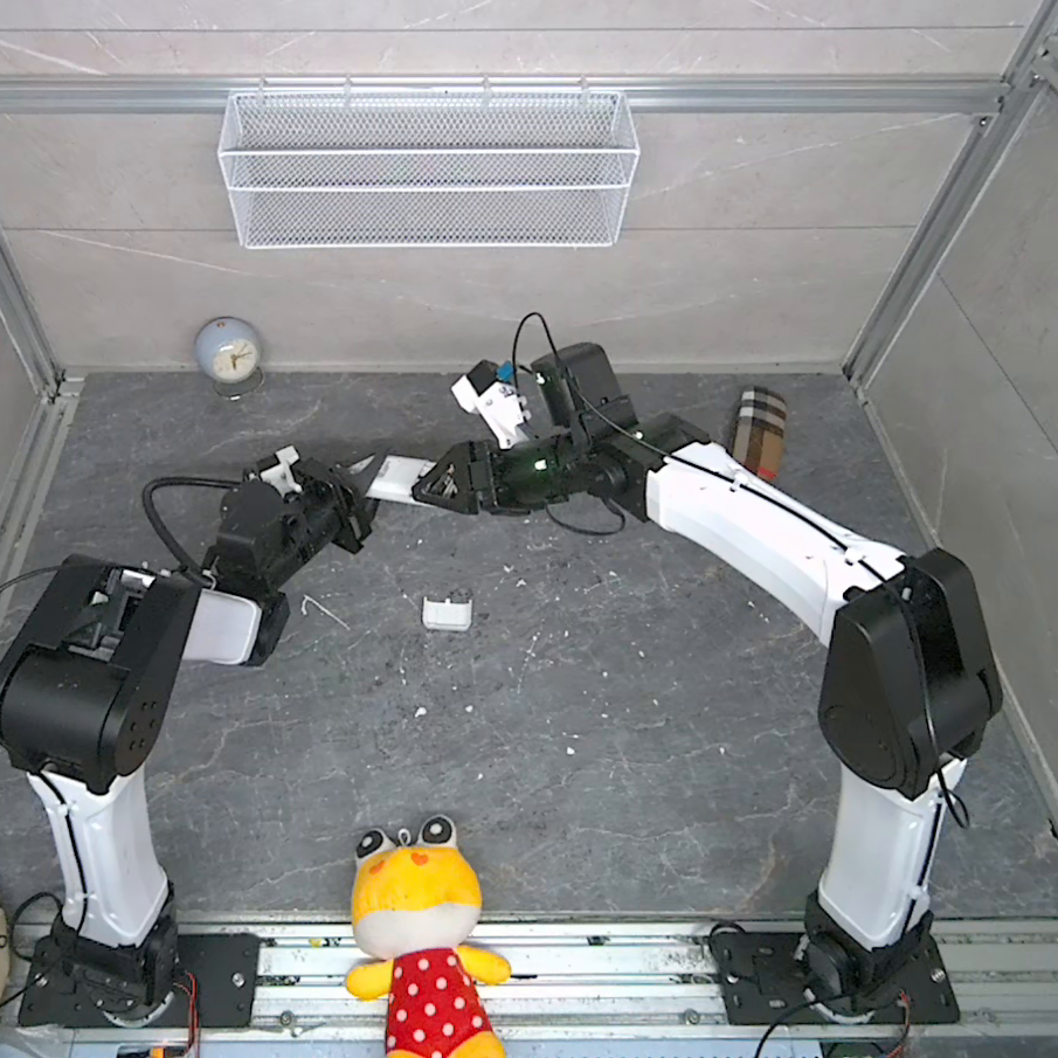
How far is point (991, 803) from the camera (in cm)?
85.7
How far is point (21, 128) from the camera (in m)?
0.979
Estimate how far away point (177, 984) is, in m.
0.738
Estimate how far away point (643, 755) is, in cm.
88.5
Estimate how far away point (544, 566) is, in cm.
103.0
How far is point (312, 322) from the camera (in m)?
1.199
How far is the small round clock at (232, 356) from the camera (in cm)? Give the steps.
True span ≈ 11.9 cm
Edge pixels: (208, 320), (256, 393)
Span in the image = √((256 − 208)² + (393 − 320)²) = 87 px
Focal length ≈ 850 px
Distance from the camera = focal length × true span ÷ span in the image = 850 × 11.9 ÷ 87 = 116.3 cm
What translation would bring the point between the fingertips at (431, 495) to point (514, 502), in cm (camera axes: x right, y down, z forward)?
7.6, 0.3, -6.9
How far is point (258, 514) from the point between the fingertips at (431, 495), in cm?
18.8
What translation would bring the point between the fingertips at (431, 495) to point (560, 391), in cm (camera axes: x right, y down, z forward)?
10.8, -9.7, -13.1
